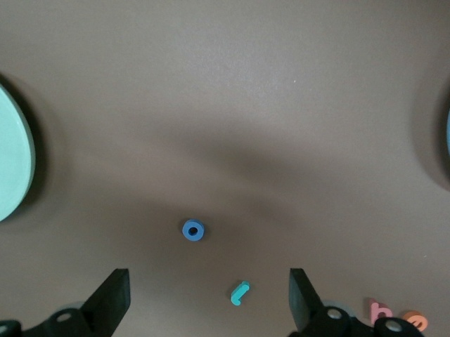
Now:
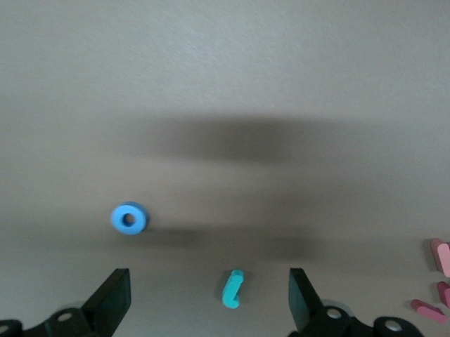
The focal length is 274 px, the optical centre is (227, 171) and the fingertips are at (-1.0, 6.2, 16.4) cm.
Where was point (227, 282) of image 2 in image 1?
[237, 288]
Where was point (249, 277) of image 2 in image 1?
[252, 288]
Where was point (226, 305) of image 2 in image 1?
[232, 302]
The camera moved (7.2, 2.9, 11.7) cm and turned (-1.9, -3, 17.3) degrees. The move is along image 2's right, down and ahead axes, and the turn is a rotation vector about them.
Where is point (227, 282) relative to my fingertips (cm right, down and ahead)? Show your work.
Same point in image 1: (237, 288)
Lens distortion: small
Without the rotation = (237, 288) rotated by (1.9, 3, -17.3) degrees = (284, 268)
Shift in x = 284 − 227 = 57 px
Pixels from centre = 284 − 227 = 57 px
Depth = (focal length × move right − pixels from centre × move ahead) ÷ shift = (274 × 7.2 − 57 × 11.7) ÷ 57 = (1972.8 − 666.9) ÷ 57 = 1305.9 ÷ 57 = 22.9 cm
Right of the camera ≈ 0.0 cm
Down from the camera ≈ 9.4 cm
Offset = (right, down, depth) − fingertips = (0.0, 9.4, 22.9) − (-1.0, 6.2, 16.4) = (1.0, 3.2, 6.5) cm
Between the fingers? no
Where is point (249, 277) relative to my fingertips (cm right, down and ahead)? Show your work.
Same point in image 1: (252, 288)
Lens distortion: small
Without the rotation = (252, 288) rotated by (1.9, 3, -17.3) degrees = (298, 264)
Shift in x = 298 − 249 = 49 px
Pixels from centre = 298 − 227 = 71 px
Depth = (focal length × move right − pixels from centre × move ahead) ÷ shift = (274 × 7.2 − 71 × 11.7) ÷ 49 = (1972.8 − 830.7) ÷ 49 = 1142.1 ÷ 49 = 23.3 cm
Right of the camera ≈ 2.0 cm
Down from the camera ≈ 9.1 cm
Offset = (right, down, depth) − fingertips = (2.0, 9.1, 23.3) − (-1.0, 6.2, 16.4) = (3.0, 2.9, 6.9) cm
Between the fingers? no
